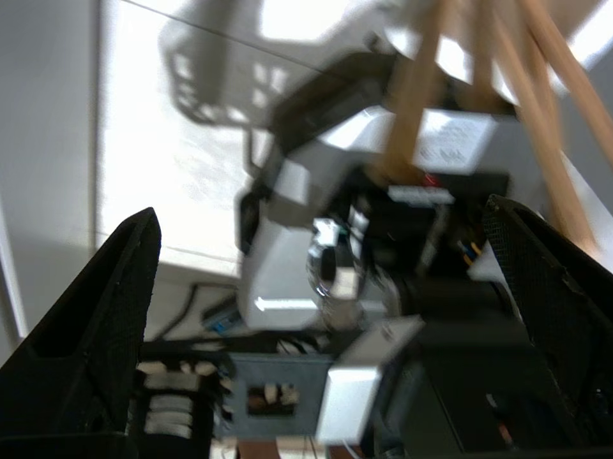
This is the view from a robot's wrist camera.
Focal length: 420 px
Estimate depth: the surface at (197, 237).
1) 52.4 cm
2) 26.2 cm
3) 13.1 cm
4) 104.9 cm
4) 104.9 cm
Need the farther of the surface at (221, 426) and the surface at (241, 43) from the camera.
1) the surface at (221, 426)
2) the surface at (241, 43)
2) the surface at (241, 43)
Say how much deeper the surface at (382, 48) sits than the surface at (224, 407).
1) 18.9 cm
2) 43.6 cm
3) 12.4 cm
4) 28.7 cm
4) 28.7 cm
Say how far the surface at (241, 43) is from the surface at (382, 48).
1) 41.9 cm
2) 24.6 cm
2) 24.6 cm
